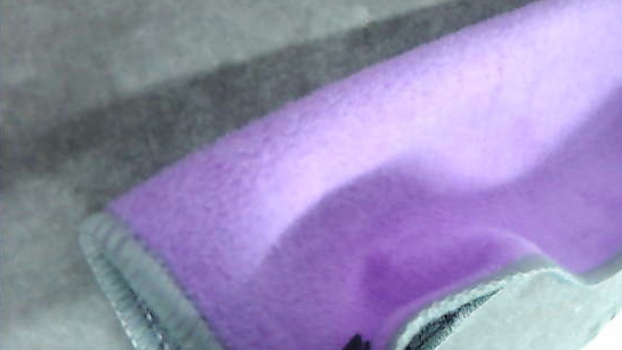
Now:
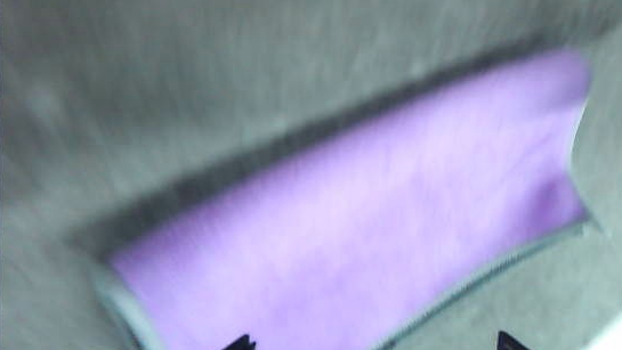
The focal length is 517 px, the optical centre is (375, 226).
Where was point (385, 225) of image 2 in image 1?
[466, 171]
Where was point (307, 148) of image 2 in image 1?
[389, 51]
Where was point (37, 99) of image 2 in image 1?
out of view
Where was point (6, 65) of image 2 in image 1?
out of view
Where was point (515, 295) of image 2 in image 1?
hidden
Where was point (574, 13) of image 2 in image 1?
out of view
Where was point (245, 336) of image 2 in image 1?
on the gripper
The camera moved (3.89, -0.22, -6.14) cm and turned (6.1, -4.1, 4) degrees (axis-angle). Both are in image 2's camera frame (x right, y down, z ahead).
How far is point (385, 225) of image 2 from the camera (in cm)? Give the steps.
Same point in image 1: (466, 171)
Lens distortion: small
Without the rotation = (466, 171) rotated by (-6.1, 4.1, -4) degrees = (502, 218)
Parallax in x = 502 − 385 = 117 px
Pixels from centre = 502 − 375 = 127 px
Depth = (focal length × move right − pixels from centre × move ahead) / parallax = (517 × 3.89 − 127 × (-6.14)) / 117 = (2011.13 − (-779.78)) / 117 = 2790.91 / 117 = 23.9 cm
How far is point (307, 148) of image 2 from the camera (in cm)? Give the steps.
Same point in image 1: (389, 51)
Lens distortion: small
Without the rotation = (389, 51) rotated by (-6.1, 4.1, -4) degrees = (415, 108)
Parallax in x = 415 − 307 = 108 px
Pixels from centre = 415 − 375 = 40 px
Depth = (focal length × move right − pixels from centre × move ahead) / parallax = (517 × 3.89 − 40 × (-6.14)) / 108 = (2011.13 − (-245.6)) / 108 = 2256.73 / 108 = 20.9 cm
